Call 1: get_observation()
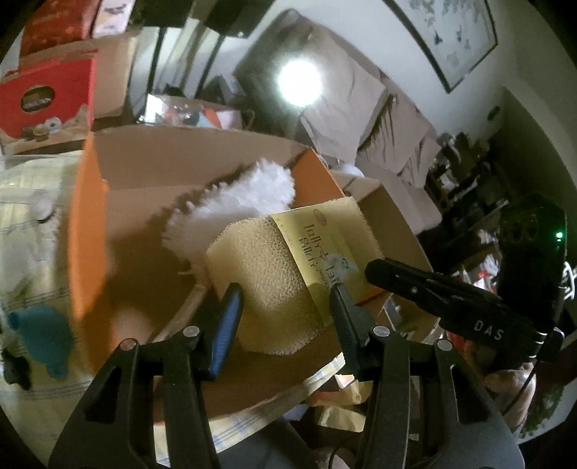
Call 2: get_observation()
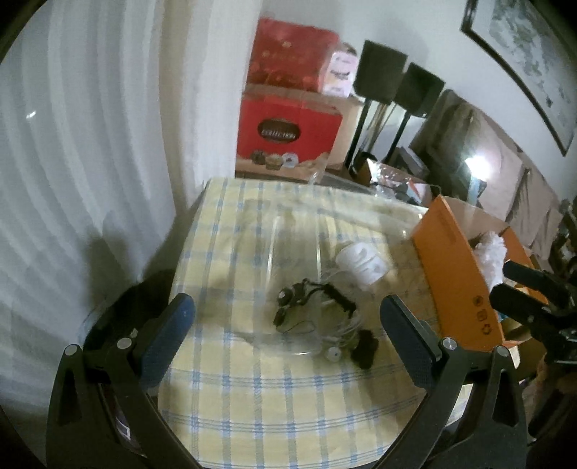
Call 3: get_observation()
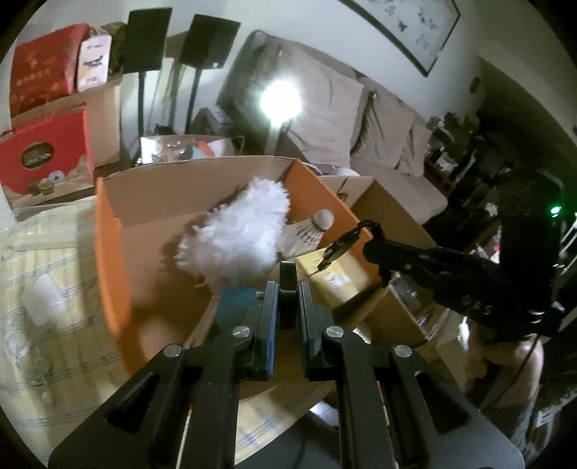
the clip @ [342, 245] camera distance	16.5cm
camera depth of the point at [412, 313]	42.7cm
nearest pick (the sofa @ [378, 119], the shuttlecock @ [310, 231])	The shuttlecock
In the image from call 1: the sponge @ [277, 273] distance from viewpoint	11.9cm
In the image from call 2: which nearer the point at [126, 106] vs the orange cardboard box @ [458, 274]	The point at [126, 106]
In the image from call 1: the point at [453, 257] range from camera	216.3cm
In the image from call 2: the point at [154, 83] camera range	19.0cm
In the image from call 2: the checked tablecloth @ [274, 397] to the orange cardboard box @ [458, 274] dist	26.0cm
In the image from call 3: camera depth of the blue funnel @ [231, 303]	20.8cm
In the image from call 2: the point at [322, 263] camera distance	27.5cm
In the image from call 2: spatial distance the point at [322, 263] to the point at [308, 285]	7.0cm
